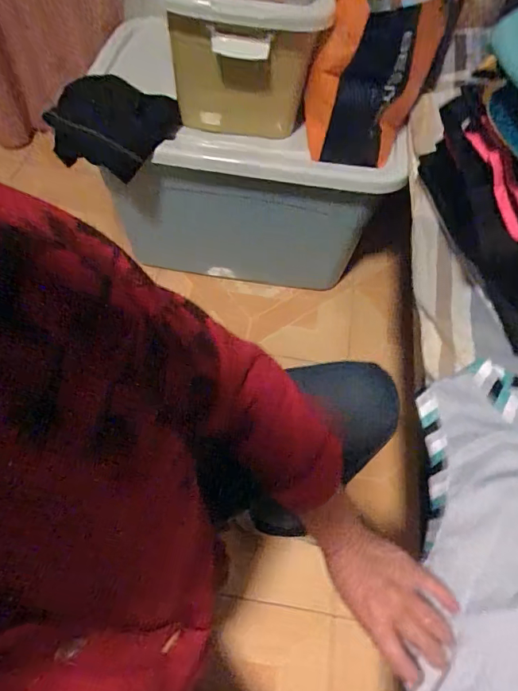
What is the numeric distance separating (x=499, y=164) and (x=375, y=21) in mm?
282

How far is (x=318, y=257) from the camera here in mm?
1053

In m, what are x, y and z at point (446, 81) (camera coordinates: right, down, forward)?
(0.345, -0.486, 0.819)

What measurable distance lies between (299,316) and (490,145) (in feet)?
2.309

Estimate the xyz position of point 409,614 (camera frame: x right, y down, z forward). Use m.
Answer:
(0.138, 0.246, 0.408)

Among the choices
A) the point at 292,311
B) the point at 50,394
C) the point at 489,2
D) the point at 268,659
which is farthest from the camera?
the point at 292,311

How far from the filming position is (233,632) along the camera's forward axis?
0.762 metres

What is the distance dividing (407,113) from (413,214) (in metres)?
0.343

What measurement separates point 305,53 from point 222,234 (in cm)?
46.1

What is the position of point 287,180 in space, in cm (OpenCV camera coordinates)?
(4.9, -28.7, 77.2)

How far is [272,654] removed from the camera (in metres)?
0.750

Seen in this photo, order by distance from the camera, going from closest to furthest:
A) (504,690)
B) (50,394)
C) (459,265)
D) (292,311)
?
1. (50,394)
2. (504,690)
3. (459,265)
4. (292,311)

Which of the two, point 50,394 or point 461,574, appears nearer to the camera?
point 50,394

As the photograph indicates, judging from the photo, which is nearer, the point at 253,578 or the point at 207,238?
the point at 253,578

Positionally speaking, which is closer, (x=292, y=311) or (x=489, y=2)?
(x=489, y=2)

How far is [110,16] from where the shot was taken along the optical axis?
0.861 meters

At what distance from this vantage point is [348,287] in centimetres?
111.8

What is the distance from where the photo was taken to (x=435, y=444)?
19.90 inches

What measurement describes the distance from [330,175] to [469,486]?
21.23 inches

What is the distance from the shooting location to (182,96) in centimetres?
80.7

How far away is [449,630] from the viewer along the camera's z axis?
40.2 cm

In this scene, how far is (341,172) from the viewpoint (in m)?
0.775

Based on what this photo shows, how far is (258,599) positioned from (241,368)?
589 mm
